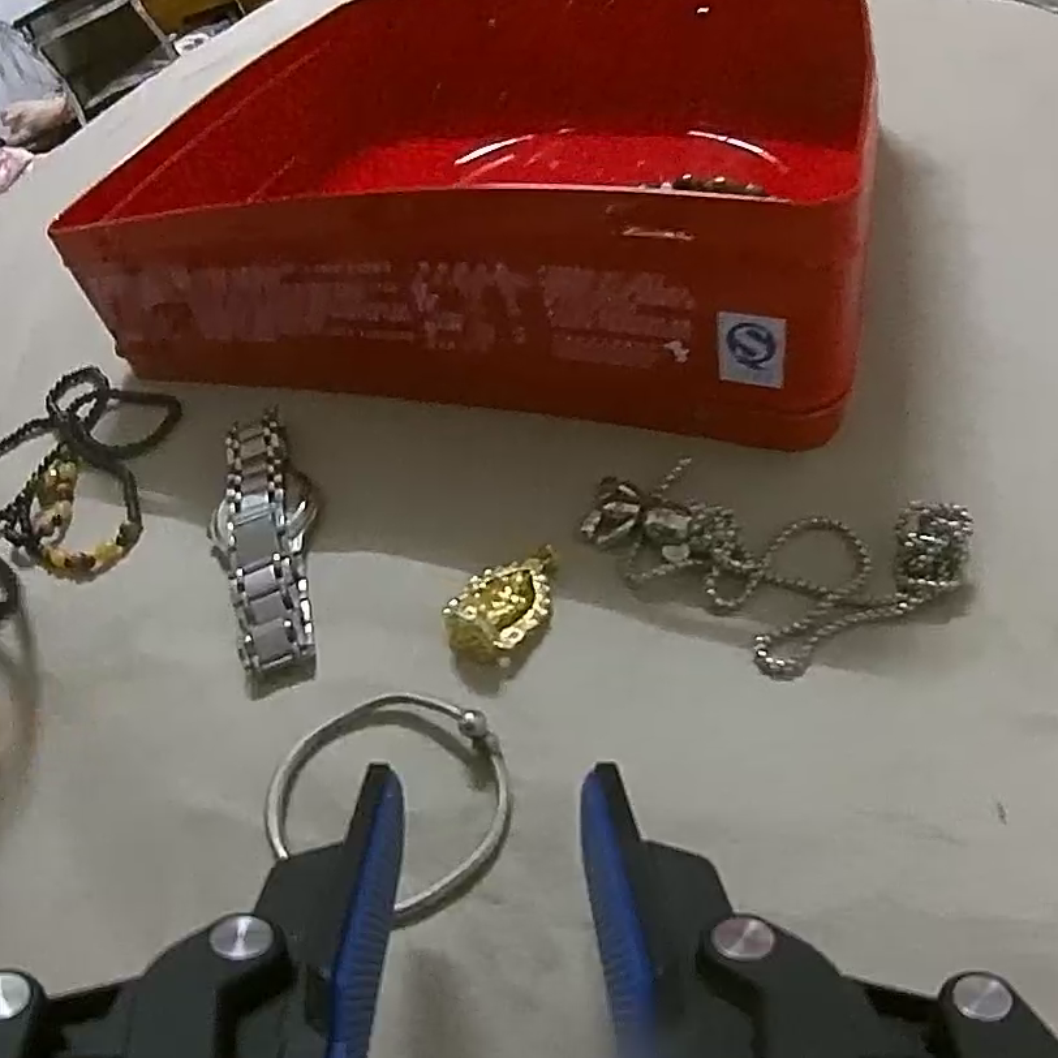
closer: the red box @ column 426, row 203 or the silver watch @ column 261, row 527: The red box.
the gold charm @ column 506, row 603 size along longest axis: 3.0cm.
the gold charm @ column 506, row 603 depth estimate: 16.8cm.
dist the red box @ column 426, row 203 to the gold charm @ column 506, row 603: 9.0cm.
